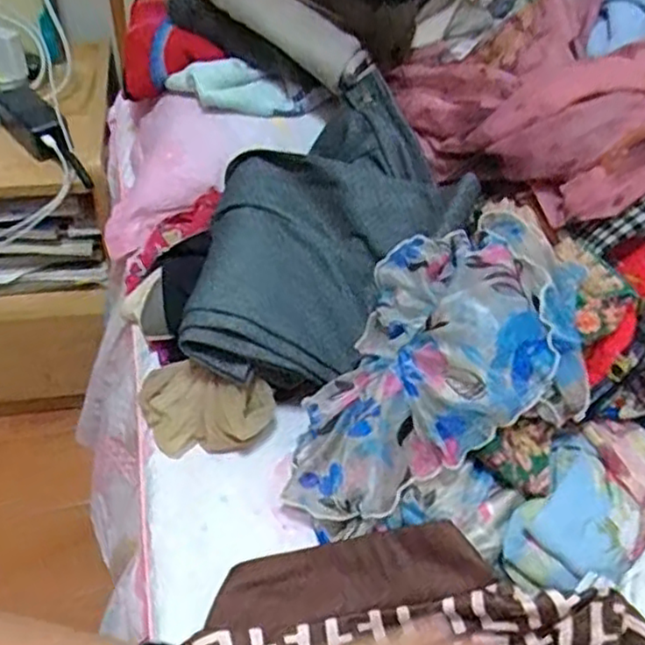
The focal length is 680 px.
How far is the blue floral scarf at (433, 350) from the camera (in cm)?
55.0
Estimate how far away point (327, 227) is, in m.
0.61
